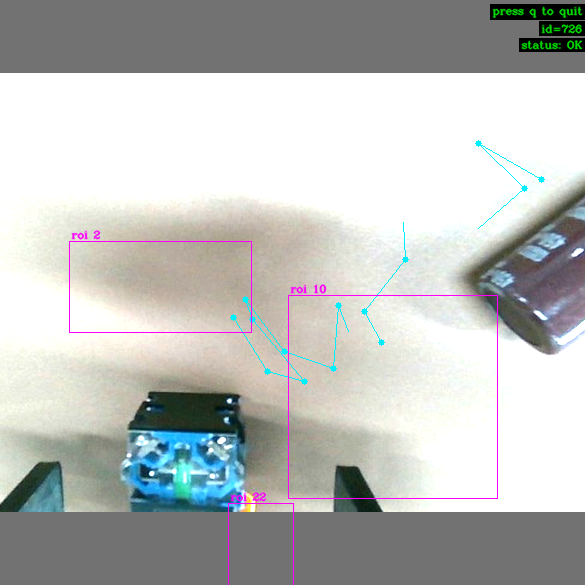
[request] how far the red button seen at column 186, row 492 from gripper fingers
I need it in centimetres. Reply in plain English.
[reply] The gap is 2.6 cm.
